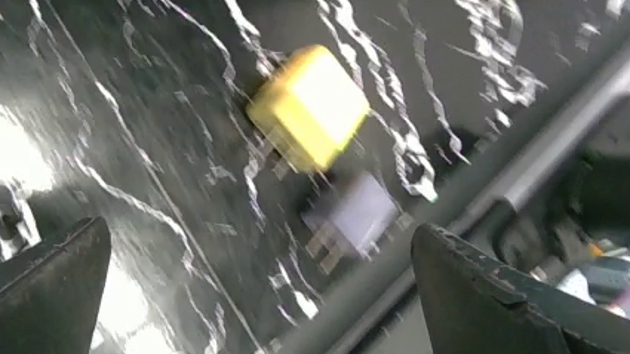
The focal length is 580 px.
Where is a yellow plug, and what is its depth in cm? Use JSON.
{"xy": [312, 108], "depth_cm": 26.6}
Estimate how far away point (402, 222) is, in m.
0.336
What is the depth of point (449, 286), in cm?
12.5
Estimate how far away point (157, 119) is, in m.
0.257
